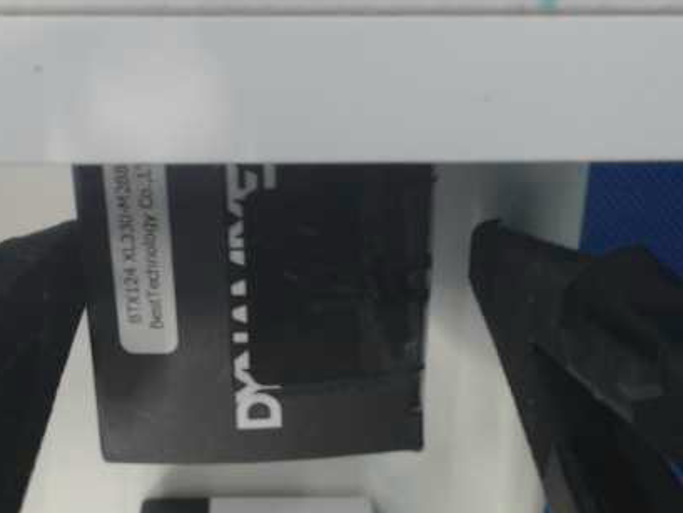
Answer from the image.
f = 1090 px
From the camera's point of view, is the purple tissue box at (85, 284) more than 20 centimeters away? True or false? I can't tell, because I don't see any purple tissue box.
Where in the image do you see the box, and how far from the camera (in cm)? (269, 311), 14.7 centimeters
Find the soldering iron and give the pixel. No soldering iron in view, so I can't say.
